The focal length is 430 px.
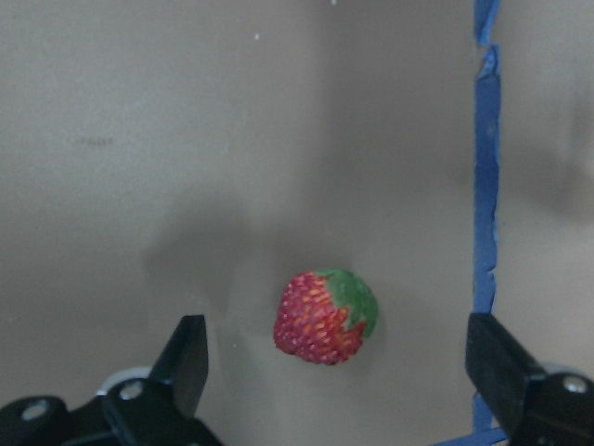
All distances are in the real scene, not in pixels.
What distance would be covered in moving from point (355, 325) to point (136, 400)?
0.069 m

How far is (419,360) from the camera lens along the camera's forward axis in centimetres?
18.1

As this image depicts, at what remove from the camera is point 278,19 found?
0.425ft

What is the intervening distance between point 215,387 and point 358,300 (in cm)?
7.1

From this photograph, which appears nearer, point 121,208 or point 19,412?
point 19,412

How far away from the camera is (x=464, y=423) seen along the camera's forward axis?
19.8 cm

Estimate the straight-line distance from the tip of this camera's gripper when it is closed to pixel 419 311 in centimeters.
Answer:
3.7

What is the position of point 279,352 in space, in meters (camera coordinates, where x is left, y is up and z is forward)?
(0.010, -0.051, 0.169)

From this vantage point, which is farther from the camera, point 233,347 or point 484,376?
point 233,347

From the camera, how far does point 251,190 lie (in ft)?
0.477

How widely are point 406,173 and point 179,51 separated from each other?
8.3cm

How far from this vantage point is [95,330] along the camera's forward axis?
6.00 inches

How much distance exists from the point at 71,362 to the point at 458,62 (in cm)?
17.0

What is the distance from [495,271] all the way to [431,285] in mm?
27

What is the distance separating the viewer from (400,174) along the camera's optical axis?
0.500 ft

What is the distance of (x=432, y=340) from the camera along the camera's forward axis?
0.179 meters

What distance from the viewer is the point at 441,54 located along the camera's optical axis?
141 mm

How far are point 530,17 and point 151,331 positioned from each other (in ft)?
0.552

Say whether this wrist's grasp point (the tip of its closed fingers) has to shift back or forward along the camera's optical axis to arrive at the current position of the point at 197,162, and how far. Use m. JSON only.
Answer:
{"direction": "back", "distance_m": 0.020}

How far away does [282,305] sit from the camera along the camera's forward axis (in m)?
0.148

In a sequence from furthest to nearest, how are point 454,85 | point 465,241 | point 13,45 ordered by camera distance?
point 465,241 → point 454,85 → point 13,45

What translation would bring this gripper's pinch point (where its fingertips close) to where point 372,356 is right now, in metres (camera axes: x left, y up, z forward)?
(-0.016, -0.016, 0.017)

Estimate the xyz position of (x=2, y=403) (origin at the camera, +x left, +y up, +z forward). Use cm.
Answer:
(10.9, -6.6, 15.6)

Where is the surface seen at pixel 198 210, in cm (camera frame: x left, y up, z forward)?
(3.5, 0.4, 14.4)

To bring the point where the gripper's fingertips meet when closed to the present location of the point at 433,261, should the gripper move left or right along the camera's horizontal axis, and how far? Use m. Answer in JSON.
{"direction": "right", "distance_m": 0.038}

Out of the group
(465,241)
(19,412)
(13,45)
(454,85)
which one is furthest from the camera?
(465,241)

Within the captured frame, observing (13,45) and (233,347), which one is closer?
(13,45)
